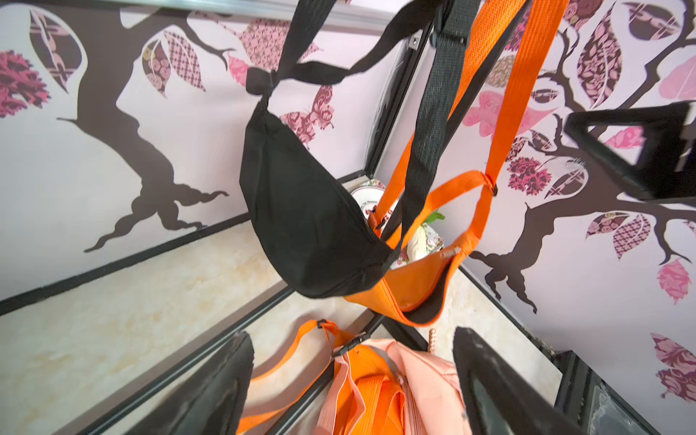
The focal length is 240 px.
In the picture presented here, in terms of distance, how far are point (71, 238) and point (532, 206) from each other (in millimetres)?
927

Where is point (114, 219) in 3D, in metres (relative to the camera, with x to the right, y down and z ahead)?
(-0.421, 0.017, 0.432)

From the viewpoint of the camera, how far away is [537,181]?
22.24 inches

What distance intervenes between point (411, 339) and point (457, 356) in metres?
0.468

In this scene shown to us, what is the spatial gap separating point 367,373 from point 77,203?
1.758ft

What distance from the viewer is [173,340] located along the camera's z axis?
402 mm

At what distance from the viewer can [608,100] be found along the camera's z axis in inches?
17.57

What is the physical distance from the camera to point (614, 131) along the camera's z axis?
1.492ft

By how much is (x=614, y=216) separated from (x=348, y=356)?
585 mm

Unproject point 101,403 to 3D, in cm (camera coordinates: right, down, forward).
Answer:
(-34.2, 25.1, 33.4)

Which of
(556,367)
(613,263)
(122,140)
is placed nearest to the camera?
(122,140)

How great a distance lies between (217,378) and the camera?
0.268 ft

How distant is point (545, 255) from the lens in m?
0.602

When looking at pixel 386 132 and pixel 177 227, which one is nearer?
pixel 177 227

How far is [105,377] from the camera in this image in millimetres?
352

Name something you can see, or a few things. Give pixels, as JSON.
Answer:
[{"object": "orange bag", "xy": [418, 286]}, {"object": "black bag", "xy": [309, 211]}]

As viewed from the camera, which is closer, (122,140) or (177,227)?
(122,140)

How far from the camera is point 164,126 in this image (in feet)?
1.320
